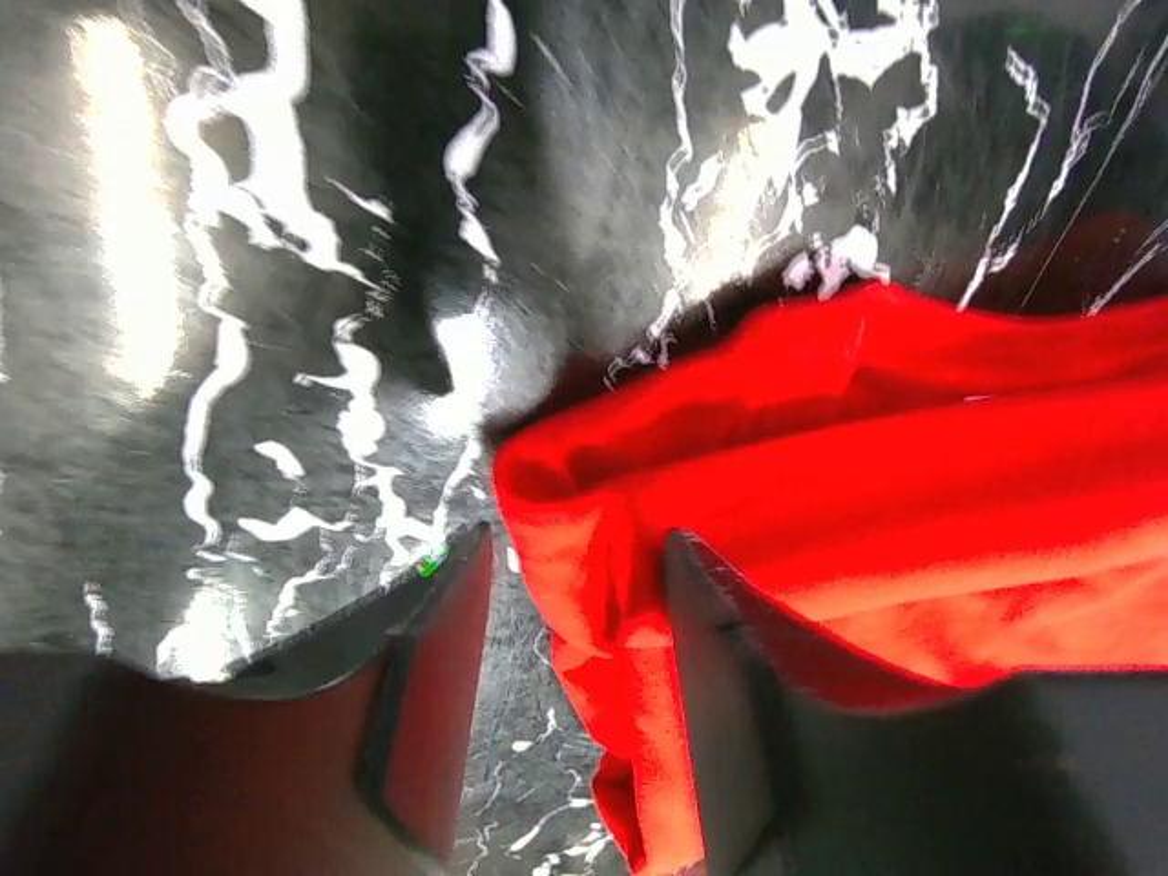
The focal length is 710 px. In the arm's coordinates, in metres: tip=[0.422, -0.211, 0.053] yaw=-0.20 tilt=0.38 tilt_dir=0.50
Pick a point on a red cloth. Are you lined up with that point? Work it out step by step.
Red cloth: at (971, 539)
Spot straight below the gripper: (554, 482)
Offset right in the image ~ 0.083 m
Offset up in the image ~ -0.004 m
Image right, in the arm's axes = (cos(yaw), sin(yaw)) = (cos(-0.20), sin(-0.20)) = (0.980, -0.199)
Image up, in the arm's axes = (-sin(yaw), cos(yaw)) = (0.199, 0.980)
Move = offset right * image right + offset up * image up = 0.083 * (0.980, -0.199) + (-0.004) * (0.199, 0.980) = (0.081, -0.020) m
New position = tip + move = (0.422, -0.211) + (0.081, -0.020) = (0.503, -0.231) m
Distance to move = sqrt(0.081**2 + (-0.020)**2) = 0.083 m
Lined up (within 0.02 m)? 0.083 >= 0.02, so no
